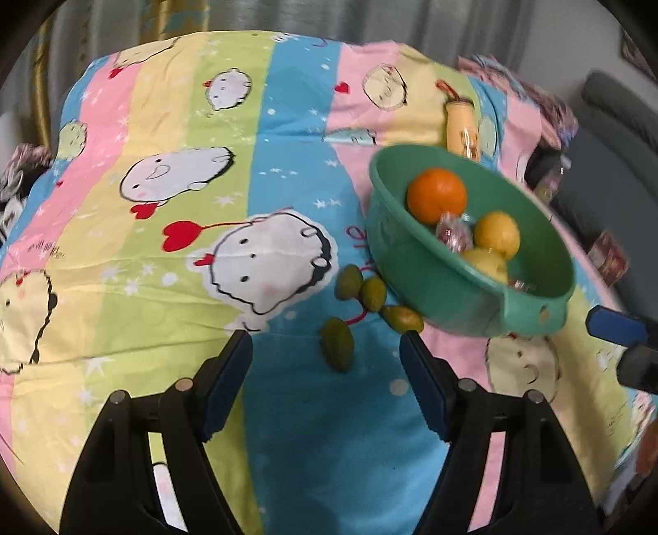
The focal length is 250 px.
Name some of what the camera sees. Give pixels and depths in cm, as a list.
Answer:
- yellow citrus [496, 233]: 21.3 cm
- striped cartoon quilt [165, 247]: 18.6 cm
- pale apple-like fruit [485, 264]: 15.2 cm

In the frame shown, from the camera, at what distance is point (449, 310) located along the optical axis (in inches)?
5.55

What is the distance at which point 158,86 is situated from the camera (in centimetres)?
26.5

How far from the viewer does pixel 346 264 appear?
0.205 m

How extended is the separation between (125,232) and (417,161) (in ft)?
1.010

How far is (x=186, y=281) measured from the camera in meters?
0.170

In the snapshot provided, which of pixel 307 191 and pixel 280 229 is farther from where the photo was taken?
pixel 307 191

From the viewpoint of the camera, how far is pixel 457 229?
222 millimetres

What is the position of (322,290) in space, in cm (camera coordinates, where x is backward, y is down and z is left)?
(-18.4, 1.5, 0.6)

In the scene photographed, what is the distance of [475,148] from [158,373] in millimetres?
548

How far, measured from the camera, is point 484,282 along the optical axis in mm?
110

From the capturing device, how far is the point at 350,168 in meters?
0.315

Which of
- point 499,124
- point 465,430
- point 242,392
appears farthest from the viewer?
point 499,124

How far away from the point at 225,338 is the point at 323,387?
6.8cm

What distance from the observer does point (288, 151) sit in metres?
0.337

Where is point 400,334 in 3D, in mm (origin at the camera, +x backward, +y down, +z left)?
(-171, 46, -50)

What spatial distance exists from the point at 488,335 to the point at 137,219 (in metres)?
0.333

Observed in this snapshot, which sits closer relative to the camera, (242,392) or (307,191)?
(242,392)
